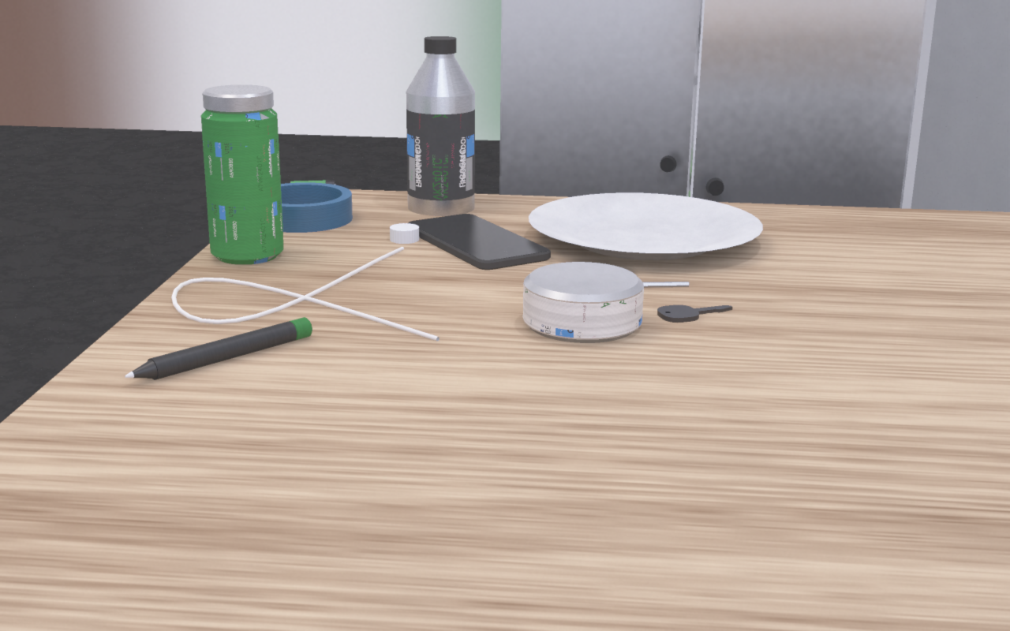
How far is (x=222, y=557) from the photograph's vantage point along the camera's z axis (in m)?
0.579

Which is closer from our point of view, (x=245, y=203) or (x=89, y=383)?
(x=89, y=383)

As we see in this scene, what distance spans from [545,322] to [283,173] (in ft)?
13.725

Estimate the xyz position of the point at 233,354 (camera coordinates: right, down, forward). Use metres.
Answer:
(-0.177, 0.026, 0.812)

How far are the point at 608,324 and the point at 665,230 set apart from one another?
29.1cm

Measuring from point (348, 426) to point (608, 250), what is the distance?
38.1 centimetres

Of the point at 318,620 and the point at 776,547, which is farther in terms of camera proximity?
the point at 776,547

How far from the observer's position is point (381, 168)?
501.5cm

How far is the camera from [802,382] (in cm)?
79.1

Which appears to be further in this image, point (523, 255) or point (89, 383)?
point (523, 255)

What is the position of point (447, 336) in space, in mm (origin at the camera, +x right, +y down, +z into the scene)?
(-40, 15, 862)

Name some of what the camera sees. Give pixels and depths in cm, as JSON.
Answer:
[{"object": "bottle", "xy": [440, 134], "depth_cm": 114.5}]

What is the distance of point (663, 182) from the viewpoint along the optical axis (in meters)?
2.056

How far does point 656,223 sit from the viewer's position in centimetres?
113.9

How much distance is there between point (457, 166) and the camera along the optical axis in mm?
1160

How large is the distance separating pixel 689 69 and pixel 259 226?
1.143m

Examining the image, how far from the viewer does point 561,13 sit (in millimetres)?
2032

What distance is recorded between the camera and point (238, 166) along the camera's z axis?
983 mm
